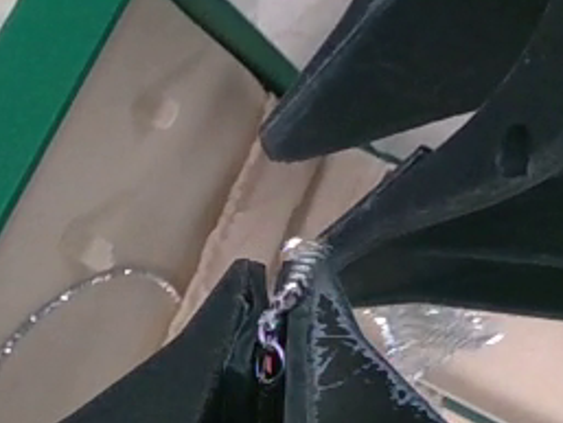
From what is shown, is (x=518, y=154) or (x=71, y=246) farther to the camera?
(x=71, y=246)

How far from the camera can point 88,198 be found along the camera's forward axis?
0.260 metres

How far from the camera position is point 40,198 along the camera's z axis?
0.244 metres

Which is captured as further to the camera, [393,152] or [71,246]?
[393,152]

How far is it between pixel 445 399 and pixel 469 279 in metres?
0.180

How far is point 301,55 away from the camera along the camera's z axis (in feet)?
1.411

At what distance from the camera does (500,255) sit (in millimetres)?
175

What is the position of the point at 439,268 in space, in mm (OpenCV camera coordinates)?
(32, 11, 189)

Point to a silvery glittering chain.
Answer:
(299, 270)

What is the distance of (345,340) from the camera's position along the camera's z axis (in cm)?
10.8

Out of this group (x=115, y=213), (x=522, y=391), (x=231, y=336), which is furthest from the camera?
(x=522, y=391)

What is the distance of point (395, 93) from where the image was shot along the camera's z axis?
0.203m

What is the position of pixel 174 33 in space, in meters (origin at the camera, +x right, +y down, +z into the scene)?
(-0.029, -0.049, 0.259)

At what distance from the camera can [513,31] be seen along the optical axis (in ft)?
0.622

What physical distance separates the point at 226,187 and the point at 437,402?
118 mm

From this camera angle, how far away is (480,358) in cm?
36.4

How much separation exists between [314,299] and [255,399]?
0.090 ft
